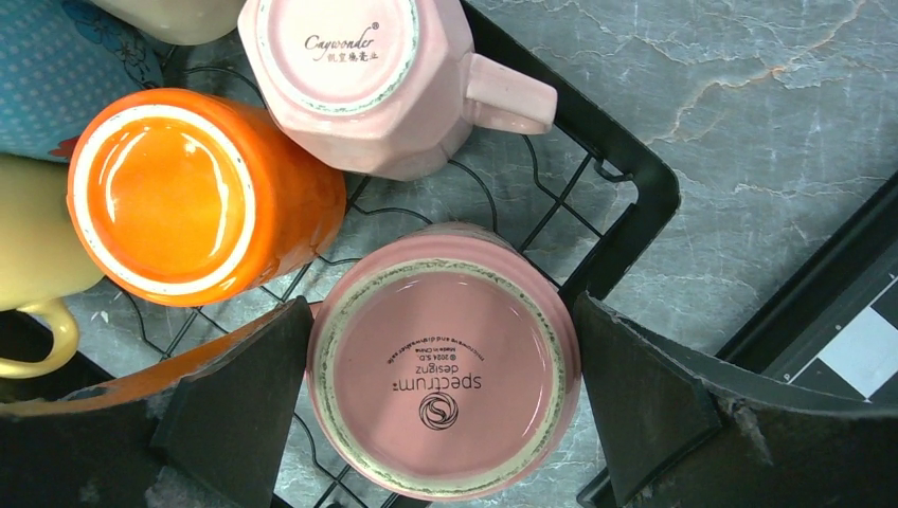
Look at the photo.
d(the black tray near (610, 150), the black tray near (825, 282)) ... 146 mm.
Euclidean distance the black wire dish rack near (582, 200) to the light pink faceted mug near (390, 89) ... 166 mm.
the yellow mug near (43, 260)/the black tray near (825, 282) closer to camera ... The yellow mug.
